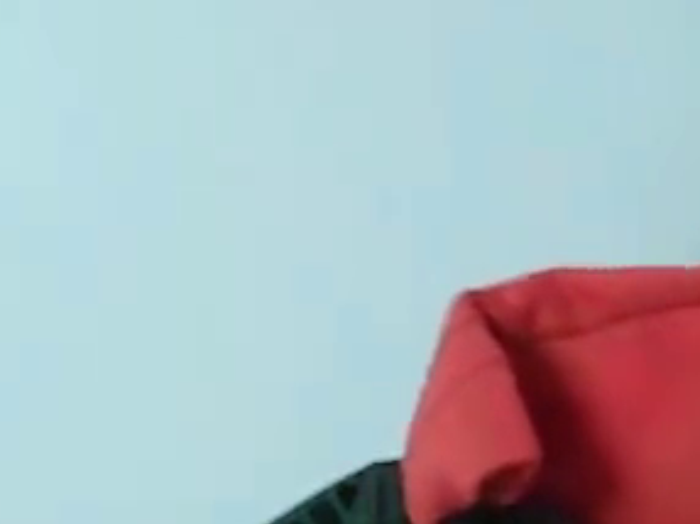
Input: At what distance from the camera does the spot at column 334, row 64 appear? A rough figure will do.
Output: About 53 centimeters.
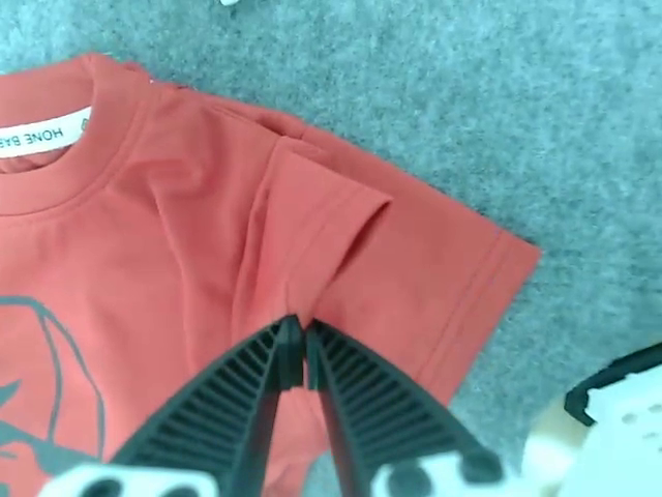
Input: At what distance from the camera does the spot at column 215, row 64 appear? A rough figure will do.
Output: About 21 centimeters.
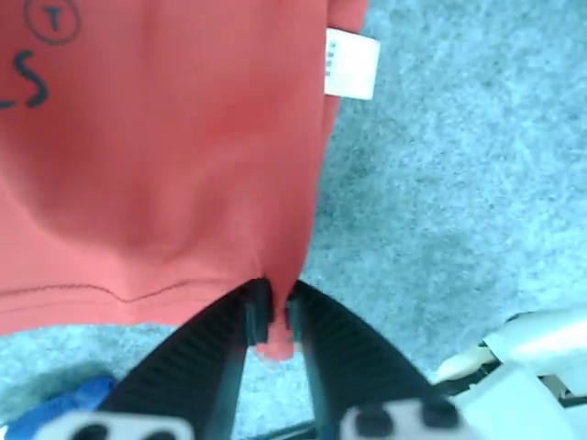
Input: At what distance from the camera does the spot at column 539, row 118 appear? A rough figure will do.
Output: About 14 centimeters.
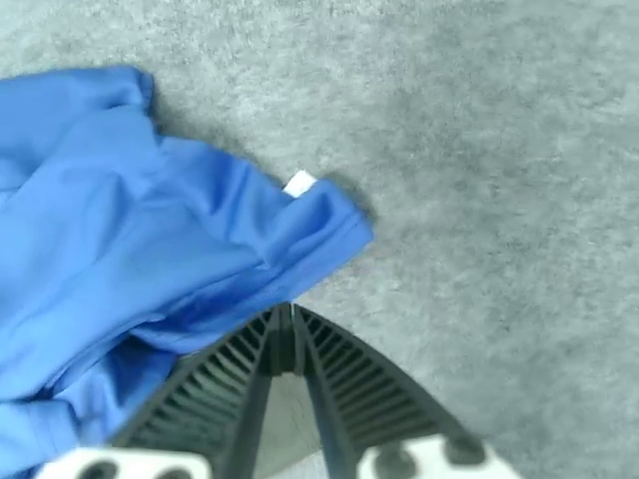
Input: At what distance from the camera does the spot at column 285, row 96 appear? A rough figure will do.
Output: About 26 centimeters.
